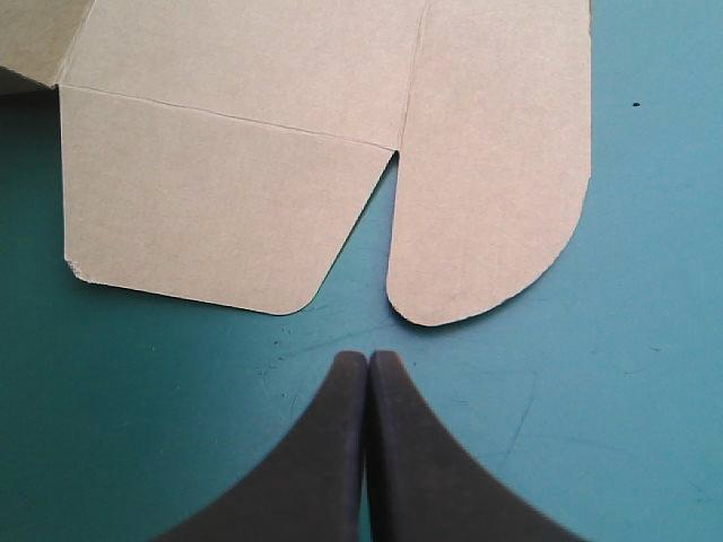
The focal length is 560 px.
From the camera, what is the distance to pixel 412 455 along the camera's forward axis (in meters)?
0.079

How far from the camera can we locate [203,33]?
307mm

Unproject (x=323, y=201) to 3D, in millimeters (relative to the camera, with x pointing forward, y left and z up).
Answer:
(281, 19, 22)

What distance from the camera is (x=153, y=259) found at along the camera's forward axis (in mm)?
269

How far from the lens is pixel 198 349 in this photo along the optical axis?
26.3 centimetres

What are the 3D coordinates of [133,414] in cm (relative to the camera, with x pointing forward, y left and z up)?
(25.2, 10.1, -7.6)

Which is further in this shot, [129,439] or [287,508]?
[129,439]

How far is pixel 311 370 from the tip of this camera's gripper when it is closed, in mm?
141

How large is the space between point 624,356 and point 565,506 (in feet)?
0.238

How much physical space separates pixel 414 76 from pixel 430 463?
10.53 inches

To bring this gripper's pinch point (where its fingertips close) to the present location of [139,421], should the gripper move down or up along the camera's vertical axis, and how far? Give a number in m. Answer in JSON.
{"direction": "down", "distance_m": 0.047}

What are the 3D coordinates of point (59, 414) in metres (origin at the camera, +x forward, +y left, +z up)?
(0.252, 0.135, -0.076)

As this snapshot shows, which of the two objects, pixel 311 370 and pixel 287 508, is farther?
pixel 311 370

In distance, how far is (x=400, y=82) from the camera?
31.0 centimetres

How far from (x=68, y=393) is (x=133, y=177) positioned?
0.105m

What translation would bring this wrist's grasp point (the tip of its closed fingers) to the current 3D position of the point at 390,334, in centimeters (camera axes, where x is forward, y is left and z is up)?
(14.3, -1.3, -1.1)

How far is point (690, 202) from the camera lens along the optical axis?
289 millimetres

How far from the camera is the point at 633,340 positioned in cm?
26.4

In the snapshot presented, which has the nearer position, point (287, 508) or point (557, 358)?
point (287, 508)

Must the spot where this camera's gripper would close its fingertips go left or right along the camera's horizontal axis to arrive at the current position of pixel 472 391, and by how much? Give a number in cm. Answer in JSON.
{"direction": "right", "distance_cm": 5.0}

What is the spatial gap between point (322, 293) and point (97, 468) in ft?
0.405

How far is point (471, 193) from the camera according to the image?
0.950ft

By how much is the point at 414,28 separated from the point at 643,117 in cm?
13.6

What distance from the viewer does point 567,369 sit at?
0.259 metres

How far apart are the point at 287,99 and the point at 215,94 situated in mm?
38
